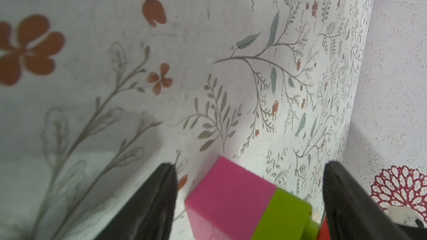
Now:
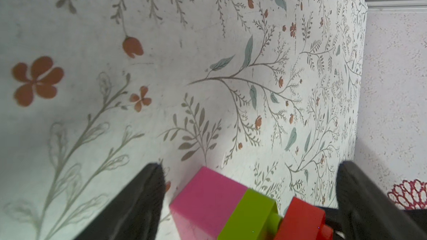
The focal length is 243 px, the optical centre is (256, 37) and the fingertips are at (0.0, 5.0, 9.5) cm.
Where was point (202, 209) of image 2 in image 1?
[223, 209]
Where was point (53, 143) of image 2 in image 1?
[49, 136]
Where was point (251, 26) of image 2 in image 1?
[278, 0]
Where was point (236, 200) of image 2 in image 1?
[266, 201]
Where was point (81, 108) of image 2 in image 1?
[87, 89]
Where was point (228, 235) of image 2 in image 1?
out of view
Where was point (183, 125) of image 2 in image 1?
[205, 111]
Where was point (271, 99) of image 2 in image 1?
[288, 83]
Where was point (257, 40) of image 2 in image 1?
[282, 17]
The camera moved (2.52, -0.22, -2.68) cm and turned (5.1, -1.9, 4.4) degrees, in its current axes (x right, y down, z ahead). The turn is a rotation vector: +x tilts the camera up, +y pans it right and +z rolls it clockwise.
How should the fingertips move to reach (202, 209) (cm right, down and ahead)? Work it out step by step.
Match in image 1: (223, 209)
Lens distortion: small
Corrected for the turn = (223, 209) rotated by (-5.1, 1.9, -4.4) degrees = (244, 245)
Parallax in x = 244 − 202 = 42 px
Pixels from centre = 244 − 256 = -12 px
Depth = (focal length × move right − pixels from centre × move ahead) ÷ parallax = (243 × 2.52 − (-12) × (-2.68)) ÷ 42 = (612.36 − 32.16) ÷ 42 = 580.2 ÷ 42 = 13.8 cm
Right of the camera ≈ -3.0 cm
Down from the camera ≈ 9.2 cm
From the fingertips = (right, down, depth) − fingertips = (-3.0, 9.2, 13.8) − (0.0, 5.0, 9.5) = (-3.0, 4.2, 4.3) cm
Between the fingers? no
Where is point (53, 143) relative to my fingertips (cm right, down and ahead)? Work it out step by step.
Match in image 1: (49, 136)
Lens distortion: small
Corrected for the turn = (49, 136) rotated by (-5.1, 1.9, -4.4) degrees = (63, 175)
Parallax in y = 175 − 143 = 32 px
Pixels from centre = 175 − 37 = 138 px
Depth = (focal length × move down − pixels from centre × move ahead) ÷ parallax = (243 × (-0.22) − 138 × (-2.68)) ÷ 32 = (-53.46 − (-369.84)) ÷ 32 = 316.38 ÷ 32 = 9.9 cm
Right of the camera ≈ -8.2 cm
Down from the camera ≈ 4.1 cm
From the fingertips = (right, down, depth) − fingertips = (-8.2, 4.1, 9.9) − (0.0, 5.0, 9.5) = (-8.2, -0.9, 0.4) cm
Between the fingers? no
